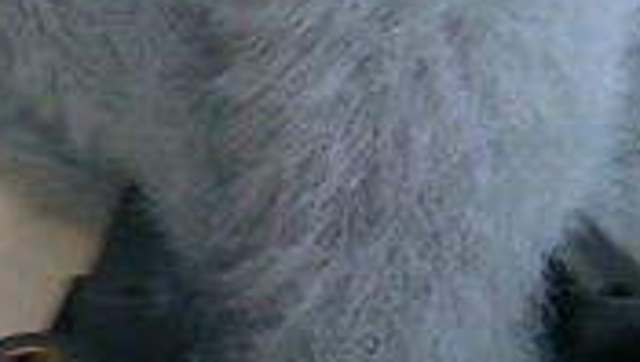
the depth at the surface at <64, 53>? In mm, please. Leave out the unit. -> 89
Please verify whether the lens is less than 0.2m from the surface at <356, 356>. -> Yes
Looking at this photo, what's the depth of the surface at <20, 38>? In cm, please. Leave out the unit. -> 8.8
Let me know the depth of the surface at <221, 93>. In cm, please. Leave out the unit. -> 8.4
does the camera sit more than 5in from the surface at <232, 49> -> No
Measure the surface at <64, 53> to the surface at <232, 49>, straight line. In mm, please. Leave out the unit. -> 21
